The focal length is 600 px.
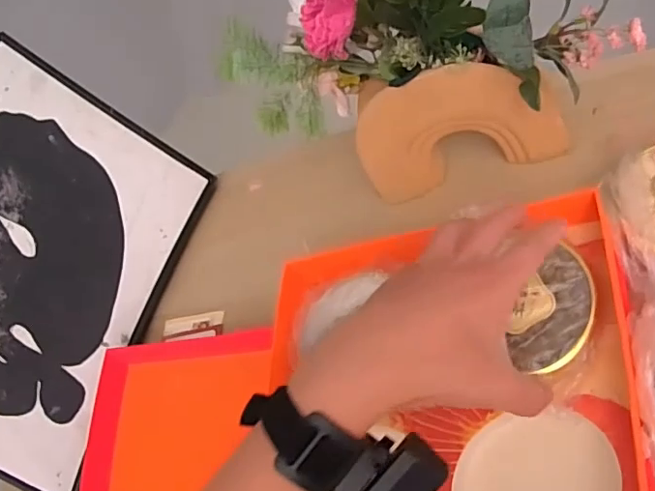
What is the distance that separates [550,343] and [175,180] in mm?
561

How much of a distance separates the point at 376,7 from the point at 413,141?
0.477 feet

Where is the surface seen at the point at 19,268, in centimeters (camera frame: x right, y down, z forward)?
(-39.8, 2.8, 68.6)

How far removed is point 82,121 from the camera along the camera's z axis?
745 millimetres

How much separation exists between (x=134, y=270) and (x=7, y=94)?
299mm

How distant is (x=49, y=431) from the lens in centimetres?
65.9

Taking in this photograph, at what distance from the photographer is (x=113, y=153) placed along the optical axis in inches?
29.87

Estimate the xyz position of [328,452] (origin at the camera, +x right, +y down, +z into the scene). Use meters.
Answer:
(-0.002, 0.094, 0.261)

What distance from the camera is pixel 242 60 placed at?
1.738ft

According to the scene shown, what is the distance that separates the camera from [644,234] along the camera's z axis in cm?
40.8

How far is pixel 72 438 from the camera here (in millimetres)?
671

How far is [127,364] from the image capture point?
0.68m

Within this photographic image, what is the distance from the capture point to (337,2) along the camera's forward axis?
0.43 m

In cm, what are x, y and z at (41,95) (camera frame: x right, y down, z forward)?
(-39.9, -19.6, 72.5)

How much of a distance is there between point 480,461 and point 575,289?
14.0cm

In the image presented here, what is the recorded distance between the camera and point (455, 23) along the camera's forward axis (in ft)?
1.39

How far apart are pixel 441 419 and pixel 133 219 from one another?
0.51m
